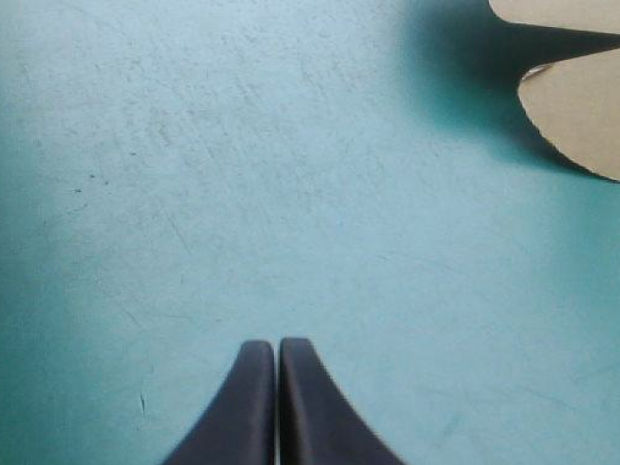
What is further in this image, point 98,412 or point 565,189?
point 565,189

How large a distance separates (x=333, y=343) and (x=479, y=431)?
3.05 inches

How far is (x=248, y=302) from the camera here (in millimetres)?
312

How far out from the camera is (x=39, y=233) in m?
0.32

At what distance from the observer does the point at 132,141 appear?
375 millimetres

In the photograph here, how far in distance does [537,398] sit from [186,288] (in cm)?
18.1

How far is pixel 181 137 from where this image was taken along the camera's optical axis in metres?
0.38

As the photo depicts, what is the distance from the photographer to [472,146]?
1.362ft

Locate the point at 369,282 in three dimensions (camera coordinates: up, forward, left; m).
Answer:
(-0.027, 0.332, -0.032)

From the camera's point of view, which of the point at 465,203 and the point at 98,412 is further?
the point at 465,203

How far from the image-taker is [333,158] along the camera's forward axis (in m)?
0.39

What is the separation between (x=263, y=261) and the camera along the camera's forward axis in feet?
1.08

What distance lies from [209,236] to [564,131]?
241 millimetres

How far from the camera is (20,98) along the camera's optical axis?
1.256ft

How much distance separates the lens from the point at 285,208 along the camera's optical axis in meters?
0.36

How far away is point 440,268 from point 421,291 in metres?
0.02

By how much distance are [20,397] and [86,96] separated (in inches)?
8.23

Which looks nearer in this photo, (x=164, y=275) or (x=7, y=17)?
(x=164, y=275)

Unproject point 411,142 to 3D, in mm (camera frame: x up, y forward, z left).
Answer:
(60, 409, -68)

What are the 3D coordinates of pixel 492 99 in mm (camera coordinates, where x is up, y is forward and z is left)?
(97, 452, -132)

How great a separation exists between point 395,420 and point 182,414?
98 mm
